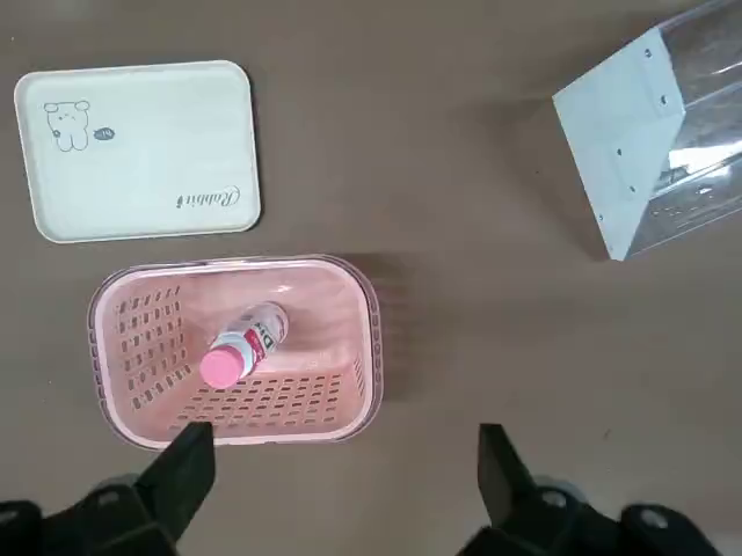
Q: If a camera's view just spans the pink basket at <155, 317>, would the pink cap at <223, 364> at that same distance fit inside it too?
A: yes
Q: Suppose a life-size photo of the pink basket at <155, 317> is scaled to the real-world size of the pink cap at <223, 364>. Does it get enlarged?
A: no
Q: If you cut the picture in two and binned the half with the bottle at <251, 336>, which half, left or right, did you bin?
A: left
